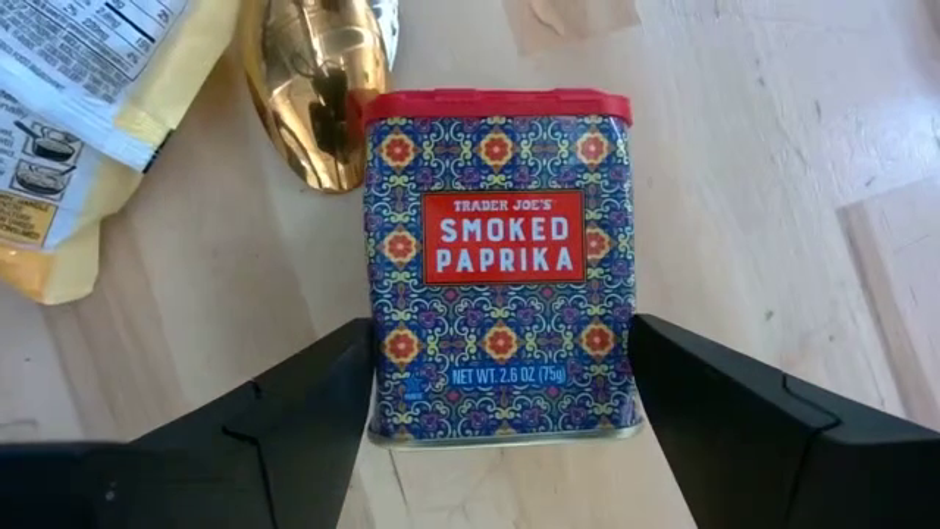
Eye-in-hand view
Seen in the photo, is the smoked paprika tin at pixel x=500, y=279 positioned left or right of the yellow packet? right
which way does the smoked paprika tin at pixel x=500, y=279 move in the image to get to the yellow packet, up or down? up
